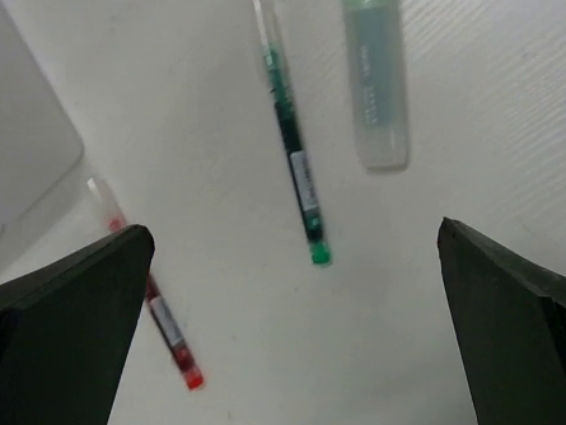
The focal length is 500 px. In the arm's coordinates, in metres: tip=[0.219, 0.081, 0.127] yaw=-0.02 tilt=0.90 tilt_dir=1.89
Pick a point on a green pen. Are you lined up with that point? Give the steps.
Green pen: pixel (294, 152)
Spot straight below the gripper: (387, 197)
Error right in the image: about -0.045 m
Error up in the image: about 0.023 m
Image right, in the arm's axes = (cos(yaw), sin(yaw)) = (cos(-0.02), sin(-0.02)) = (1.000, -0.020)
Image up, in the arm's axes = (-sin(yaw), cos(yaw)) = (0.020, 1.000)
Move = error right * image right + error up * image up = -0.045 * (1.000, -0.020) + 0.023 * (0.020, 1.000) = (-0.045, 0.024) m
Goal = tip + move = (0.219, 0.081) + (-0.045, 0.024) = (0.174, 0.105) m
Distance to move = sqrt((-0.045)^2 + 0.024^2) = 0.051 m
Lined up (within 0.02 m)? 0.051 >= 0.02, so no
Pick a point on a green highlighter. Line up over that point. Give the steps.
Green highlighter: pixel (369, 40)
Spot straight below the gripper: (387, 197)
Error right in the image: about -0.003 m
Error up in the image: about 0.074 m
Image right, in the arm's axes = (cos(yaw), sin(yaw)) = (cos(-0.02), sin(-0.02)) = (1.000, -0.020)
Image up, in the arm's axes = (-sin(yaw), cos(yaw)) = (0.020, 1.000)
Move = error right * image right + error up * image up = -0.003 * (1.000, -0.020) + 0.074 * (0.020, 1.000) = (-0.002, 0.074) m
Goal = tip + move = (0.219, 0.081) + (-0.002, 0.074) = (0.217, 0.155) m
Distance to move = sqrt((-0.002)^2 + 0.074^2) = 0.074 m
Lined up already (within 0.02 m)? 0.074 >= 0.02, so no
